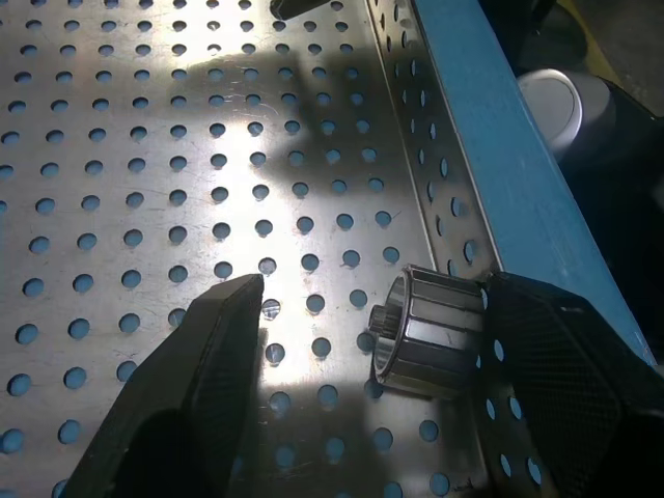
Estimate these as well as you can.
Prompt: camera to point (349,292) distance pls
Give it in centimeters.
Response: ~13.1 centimeters

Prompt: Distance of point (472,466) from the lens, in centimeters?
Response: ~11.4 centimeters

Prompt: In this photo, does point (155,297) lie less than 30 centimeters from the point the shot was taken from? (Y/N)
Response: Y

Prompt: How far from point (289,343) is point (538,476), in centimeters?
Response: ~7.1 centimeters

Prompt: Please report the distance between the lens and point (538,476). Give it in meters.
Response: ~0.092 meters

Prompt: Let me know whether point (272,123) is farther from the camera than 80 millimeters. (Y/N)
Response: Y

